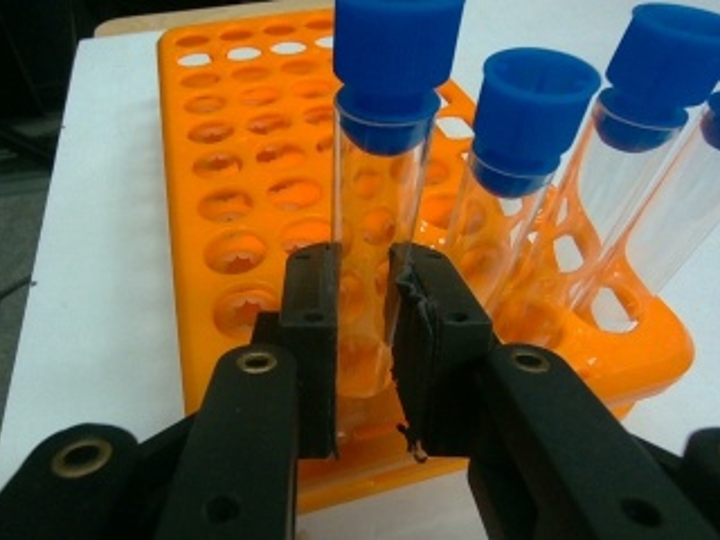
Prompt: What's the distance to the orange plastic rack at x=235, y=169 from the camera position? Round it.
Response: 17 cm

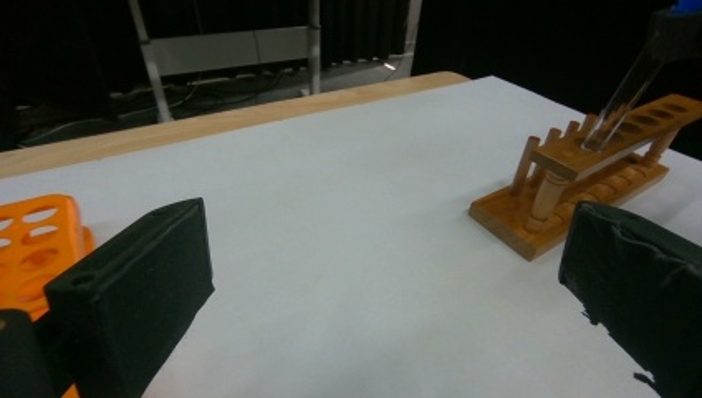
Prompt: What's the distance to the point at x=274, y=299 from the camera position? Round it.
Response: 24 cm

